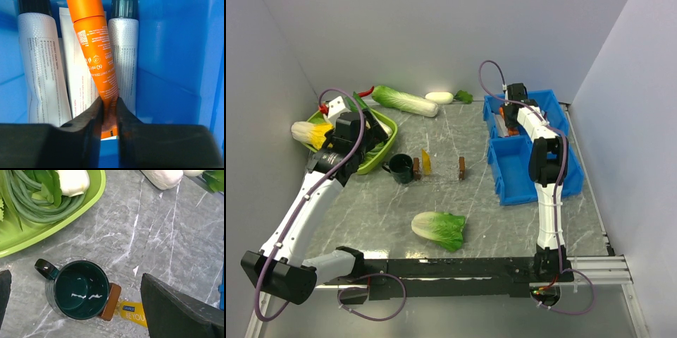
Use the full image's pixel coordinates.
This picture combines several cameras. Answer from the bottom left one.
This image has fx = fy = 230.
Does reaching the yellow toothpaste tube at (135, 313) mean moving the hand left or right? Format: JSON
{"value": "right"}

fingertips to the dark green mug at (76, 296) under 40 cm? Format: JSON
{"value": true}

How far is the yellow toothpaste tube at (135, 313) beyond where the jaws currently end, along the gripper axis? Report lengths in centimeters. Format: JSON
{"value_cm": 6.4}

